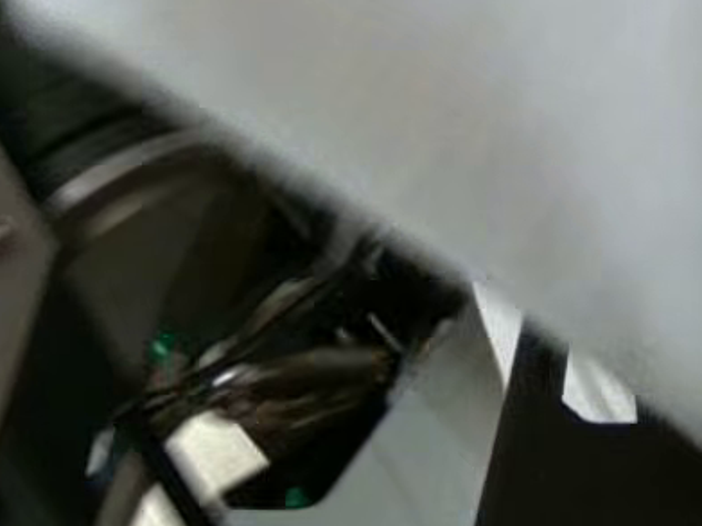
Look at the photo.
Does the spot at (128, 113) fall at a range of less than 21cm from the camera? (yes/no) No.
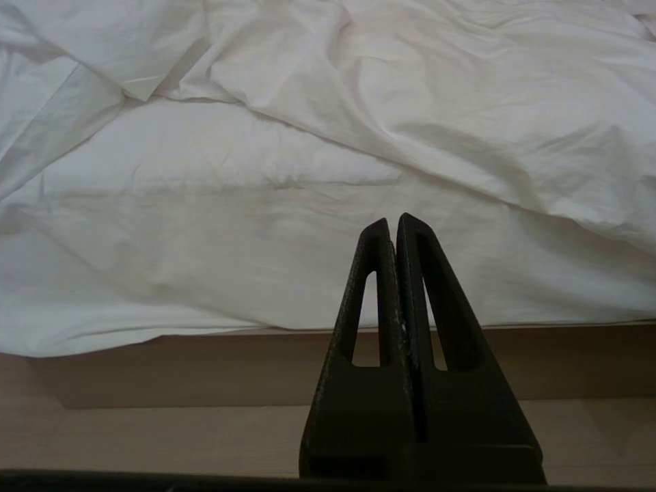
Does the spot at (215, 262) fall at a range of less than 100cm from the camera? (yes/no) Yes.
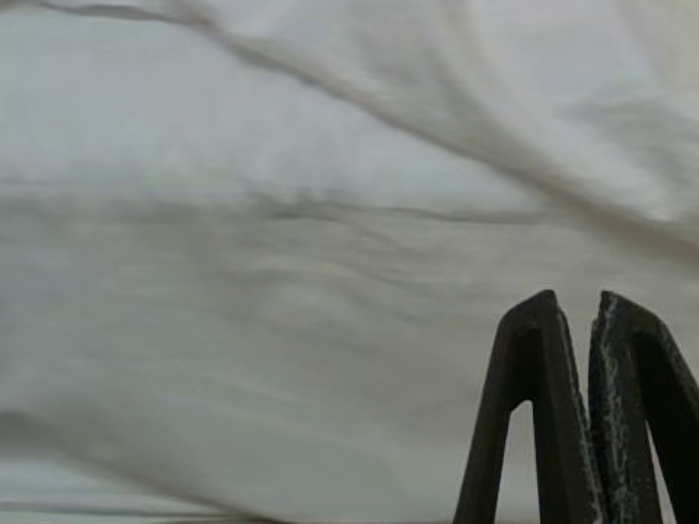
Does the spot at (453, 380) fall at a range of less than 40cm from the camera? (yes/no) No.
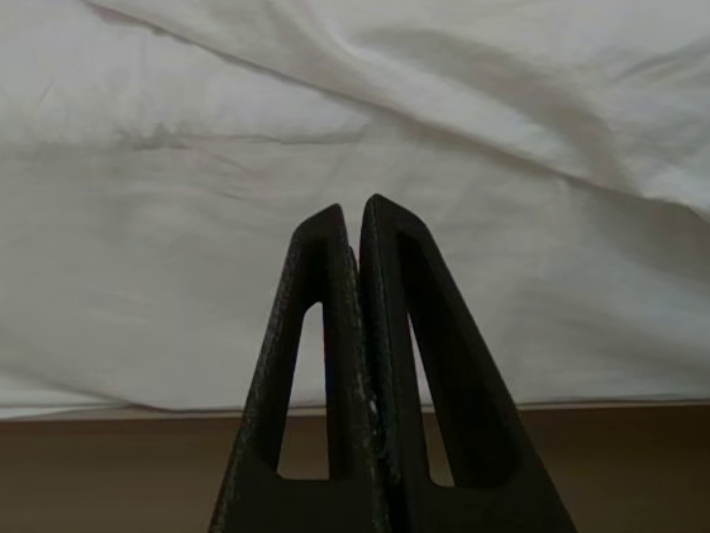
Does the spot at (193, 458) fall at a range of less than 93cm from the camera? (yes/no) Yes.
